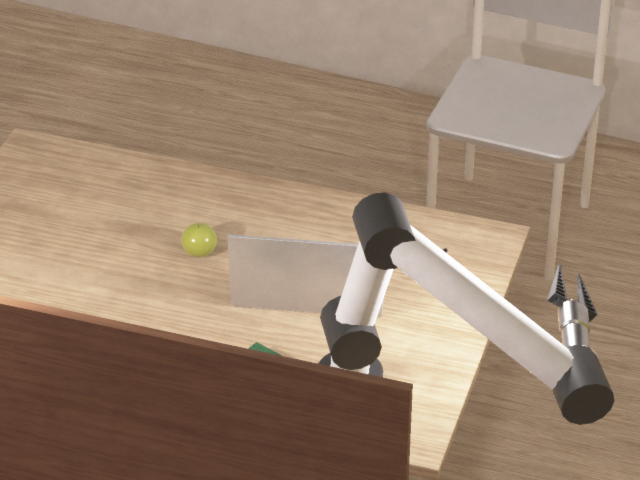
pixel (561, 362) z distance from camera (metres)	4.08
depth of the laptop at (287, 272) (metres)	4.53
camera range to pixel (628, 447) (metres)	5.62
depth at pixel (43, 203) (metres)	4.92
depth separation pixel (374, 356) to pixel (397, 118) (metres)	2.50
